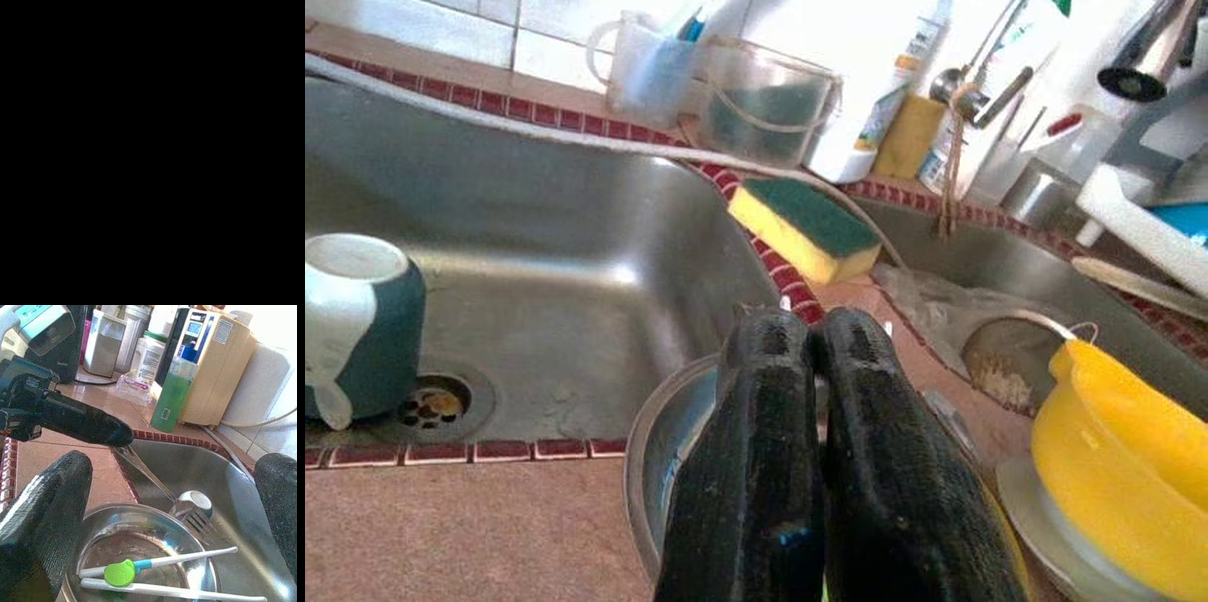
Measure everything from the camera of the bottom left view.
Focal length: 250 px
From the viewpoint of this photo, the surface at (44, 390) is 190 millimeters away.
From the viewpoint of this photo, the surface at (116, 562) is 237 millimeters away.
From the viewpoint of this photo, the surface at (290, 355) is 581 millimeters away.
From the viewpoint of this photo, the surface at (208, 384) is 630 millimeters away.
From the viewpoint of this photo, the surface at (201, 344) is 589 millimeters away.
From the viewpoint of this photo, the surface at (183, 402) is 589 millimeters away.
